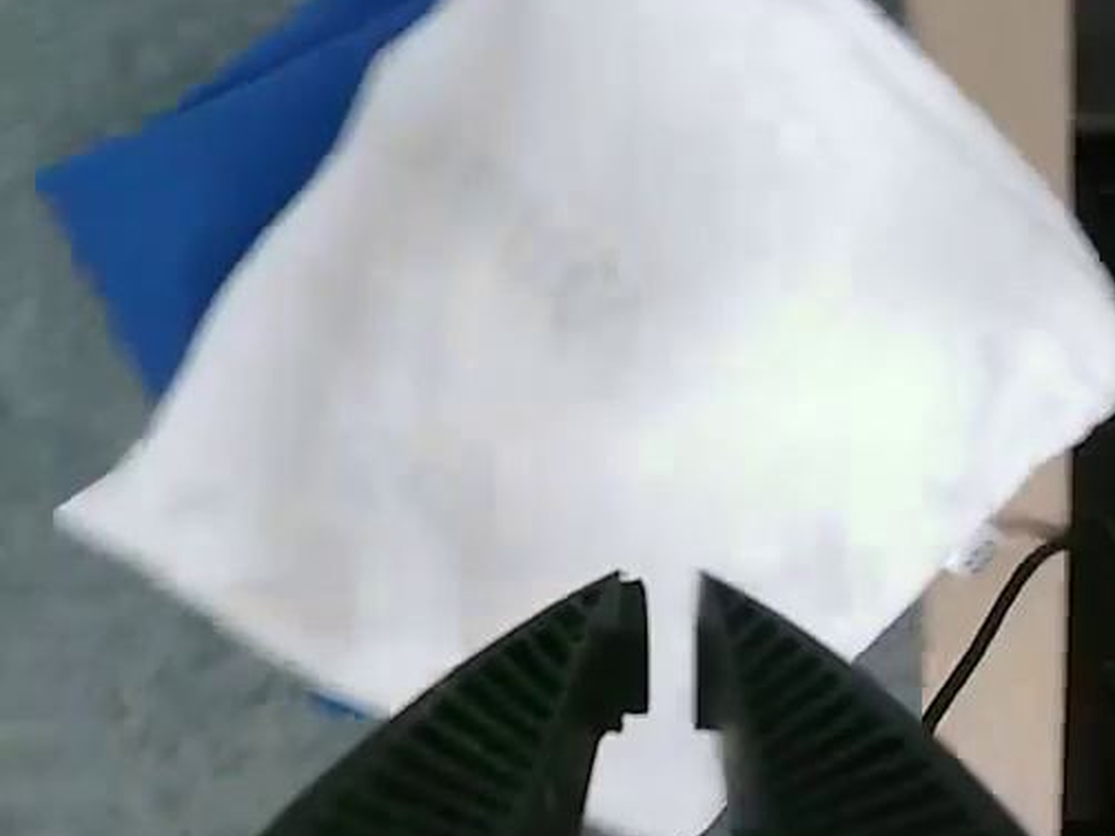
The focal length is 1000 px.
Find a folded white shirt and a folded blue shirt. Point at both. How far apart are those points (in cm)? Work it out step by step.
Folded white shirt: pixel (601, 331), depth ≈ 25.1 cm
Folded blue shirt: pixel (202, 174), depth ≈ 25.8 cm
Offset across the image ≈ 11.0 cm
Depth offset = 25.8 - 25.1 = 0.7 cm
Straight-line distance = sqrt(offset across the image^2 + depth offset^2) = sqrt(11.0^2 + 0.7^2) = 11.0 cm
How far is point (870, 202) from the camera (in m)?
0.243
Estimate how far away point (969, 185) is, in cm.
24.2
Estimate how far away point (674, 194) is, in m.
0.244
